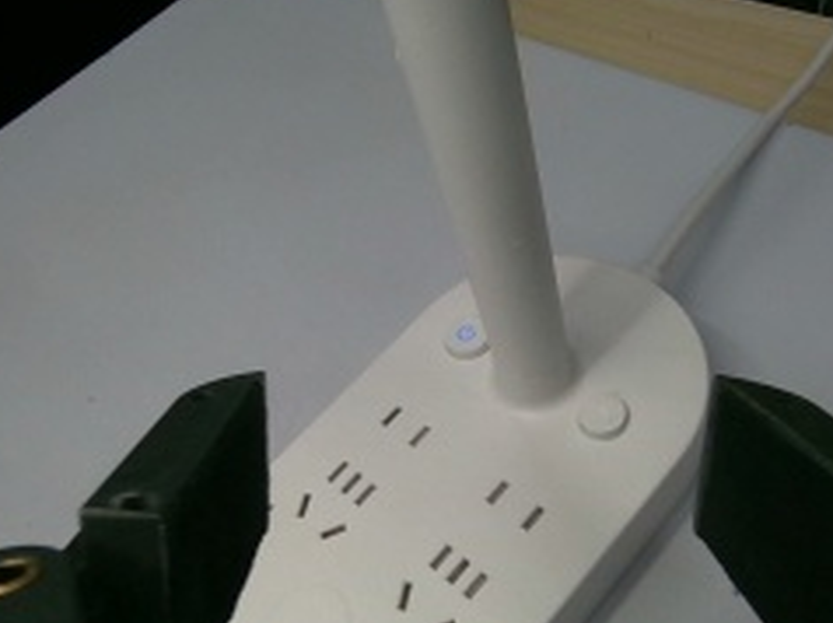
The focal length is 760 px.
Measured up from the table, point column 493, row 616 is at 3.1 cm.
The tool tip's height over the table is 13.0 cm.
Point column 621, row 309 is 3.0 cm above the table.
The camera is 22.5 cm above the table.
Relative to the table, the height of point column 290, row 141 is 0.0 cm.
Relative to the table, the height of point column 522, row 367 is 5.0 cm.
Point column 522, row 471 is 3.1 cm above the table.
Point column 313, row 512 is 3.1 cm above the table.
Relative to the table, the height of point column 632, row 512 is 3.0 cm.
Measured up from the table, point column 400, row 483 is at 3.1 cm.
